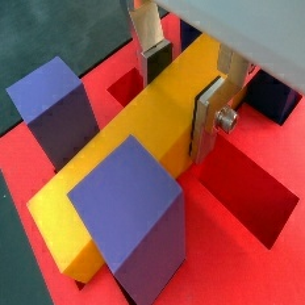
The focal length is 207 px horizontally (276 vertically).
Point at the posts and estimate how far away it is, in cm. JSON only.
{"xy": [132, 210], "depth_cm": 6.9}
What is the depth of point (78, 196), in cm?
7.3
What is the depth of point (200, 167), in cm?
16.4
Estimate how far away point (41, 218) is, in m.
0.098
